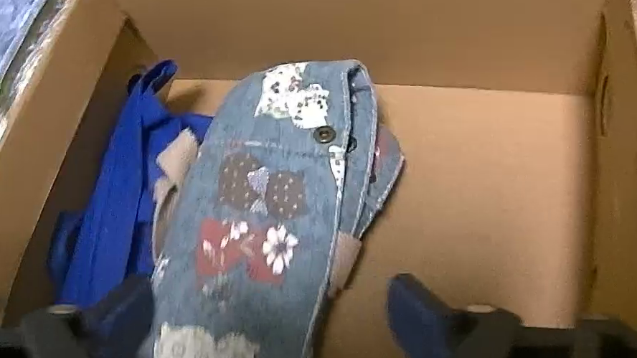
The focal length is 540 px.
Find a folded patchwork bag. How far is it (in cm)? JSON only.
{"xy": [254, 223], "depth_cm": 24.9}
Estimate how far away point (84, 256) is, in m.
0.291
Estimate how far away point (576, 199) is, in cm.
25.3
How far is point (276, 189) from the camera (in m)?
0.258
